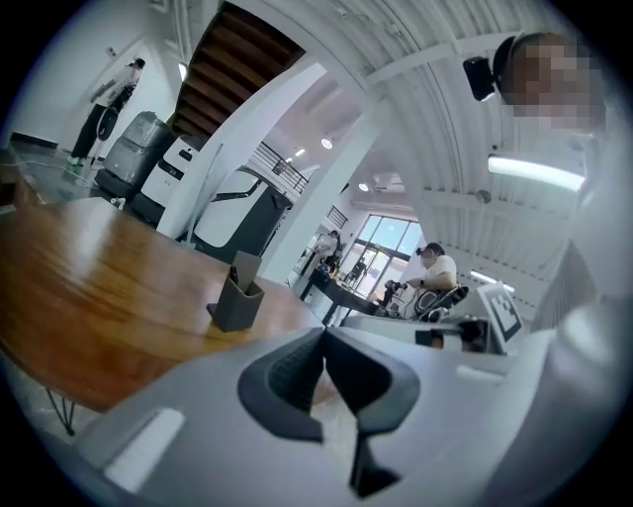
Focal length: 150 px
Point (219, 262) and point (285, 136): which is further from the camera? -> point (285, 136)
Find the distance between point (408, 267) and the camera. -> 546 cm
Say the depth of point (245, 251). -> 135 cm
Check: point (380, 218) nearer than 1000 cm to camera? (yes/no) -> yes
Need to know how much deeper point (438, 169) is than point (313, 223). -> 47 cm
